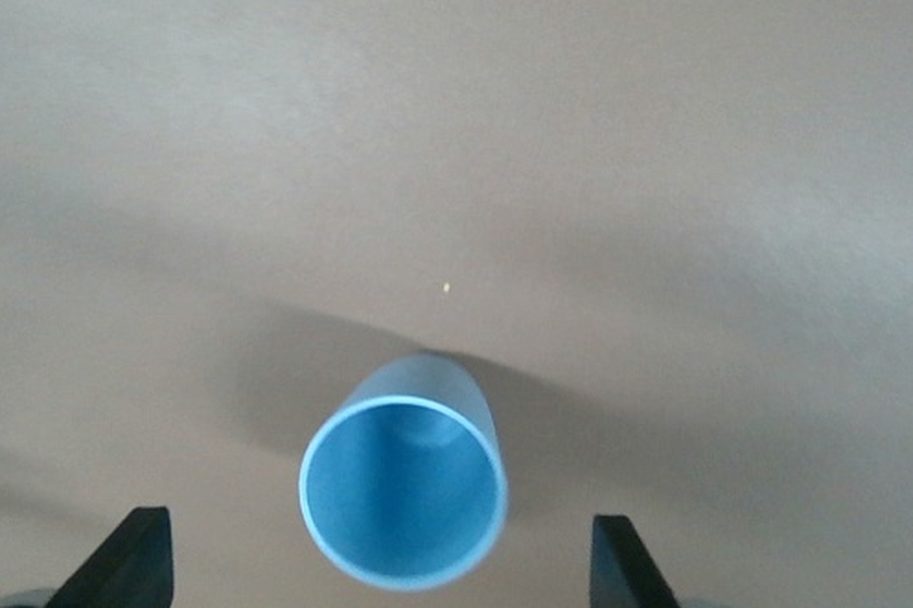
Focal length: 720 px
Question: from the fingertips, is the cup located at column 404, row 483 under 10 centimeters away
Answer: Nope.

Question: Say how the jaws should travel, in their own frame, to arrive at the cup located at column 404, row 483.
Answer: 0.1 centimeters left / 5.1 centimeters down / 17.9 centimeters forward.

